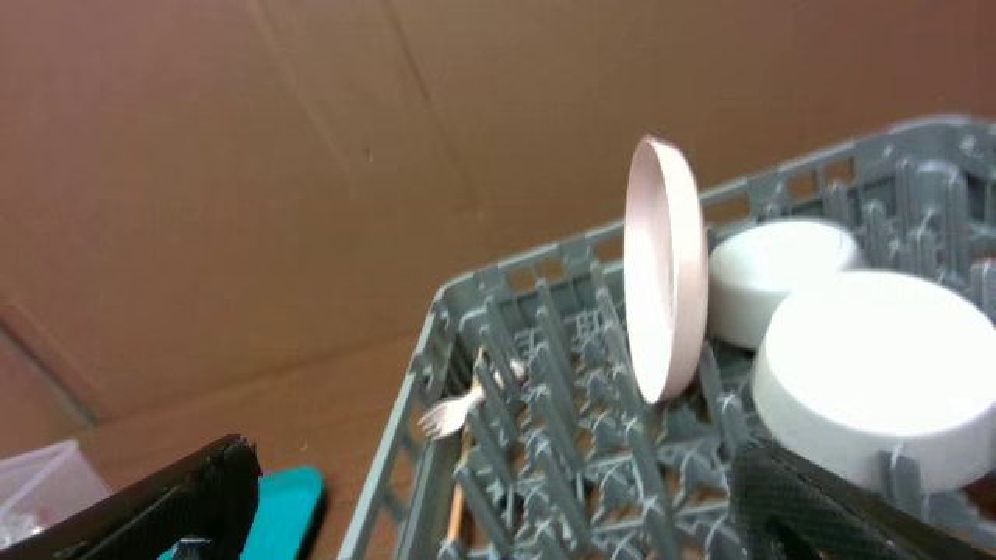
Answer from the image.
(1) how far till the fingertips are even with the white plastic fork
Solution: Roughly 248 millimeters
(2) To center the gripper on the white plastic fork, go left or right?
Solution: Left
